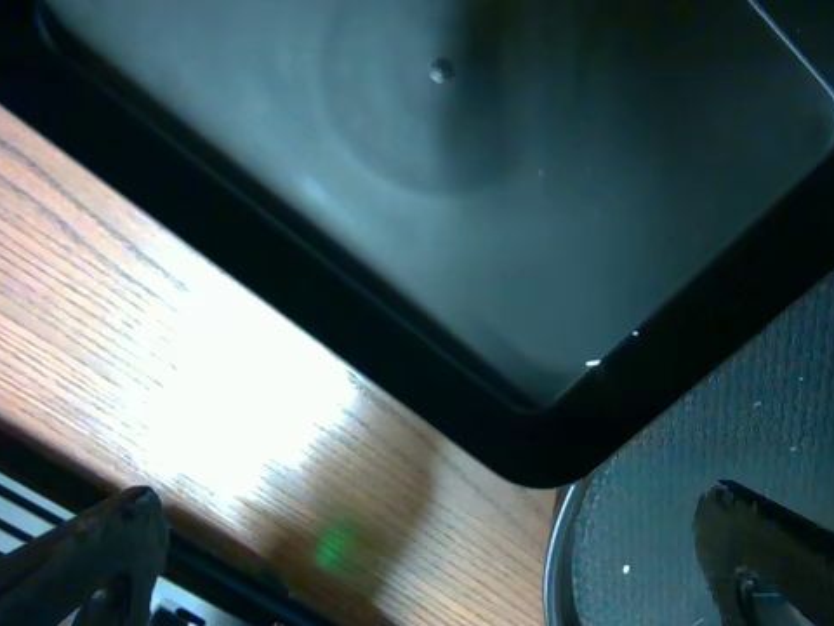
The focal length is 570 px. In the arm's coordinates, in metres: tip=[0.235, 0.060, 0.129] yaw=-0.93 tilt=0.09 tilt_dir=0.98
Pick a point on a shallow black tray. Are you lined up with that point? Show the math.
Shallow black tray: pixel (541, 433)
Where the gripper would land: (441, 271)
Error right in the picture ≈ 0.044 m
Error up in the picture ≈ -0.068 m
Picture right, in the arm's axes = (cos(yaw), sin(yaw)) = (cos(-0.93), sin(-0.93)) = (0.598, -0.802)
Picture up, in the arm's axes = (-sin(yaw), cos(yaw)) = (0.802, 0.598)
Move = error right × picture right + error up × picture up = 0.044 × (0.598, -0.802) + (-0.068) × (0.802, 0.598) = (-0.028, -0.076) m
Target = tip + move = (0.235, 0.060) + (-0.028, -0.076) = (0.207, -0.016) m
Length of the move = √((-0.028)² + (-0.076)²) = 0.081 m
Lined up (within 0.02 m)? 0.081 ≥ 0.02, so no
